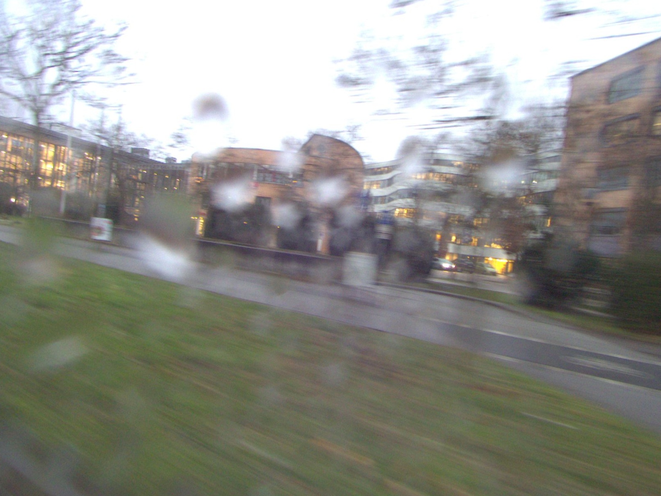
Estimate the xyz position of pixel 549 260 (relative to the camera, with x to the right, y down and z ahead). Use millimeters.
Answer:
(6903, 375, 12758)

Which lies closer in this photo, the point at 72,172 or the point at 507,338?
the point at 507,338

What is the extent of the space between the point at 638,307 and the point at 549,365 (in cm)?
531

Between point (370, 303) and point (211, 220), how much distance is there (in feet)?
55.1

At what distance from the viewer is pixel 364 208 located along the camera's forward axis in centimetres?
1082

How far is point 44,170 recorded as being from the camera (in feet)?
36.6

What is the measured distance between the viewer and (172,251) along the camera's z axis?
58.5 ft

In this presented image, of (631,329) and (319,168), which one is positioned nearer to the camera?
(631,329)

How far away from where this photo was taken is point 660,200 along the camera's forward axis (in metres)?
13.6

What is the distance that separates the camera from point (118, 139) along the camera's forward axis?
86.4 feet

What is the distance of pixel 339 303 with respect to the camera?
401 inches

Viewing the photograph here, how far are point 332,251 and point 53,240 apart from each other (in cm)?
1295

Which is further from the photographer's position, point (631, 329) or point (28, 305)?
point (631, 329)

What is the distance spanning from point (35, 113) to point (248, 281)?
7.24 metres

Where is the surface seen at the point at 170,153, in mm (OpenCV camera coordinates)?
(-11210, -6321, 28925)

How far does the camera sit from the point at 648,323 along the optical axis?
417 inches

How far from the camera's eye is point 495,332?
8.57 m

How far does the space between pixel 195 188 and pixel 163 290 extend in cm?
1338

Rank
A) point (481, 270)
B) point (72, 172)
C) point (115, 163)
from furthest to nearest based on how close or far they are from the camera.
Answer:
point (115, 163)
point (72, 172)
point (481, 270)

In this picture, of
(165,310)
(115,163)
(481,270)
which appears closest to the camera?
(481,270)

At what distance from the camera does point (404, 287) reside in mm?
15790

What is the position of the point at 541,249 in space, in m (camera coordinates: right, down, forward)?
(7.12, 0.06, 13.68)

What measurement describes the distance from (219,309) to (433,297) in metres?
8.14
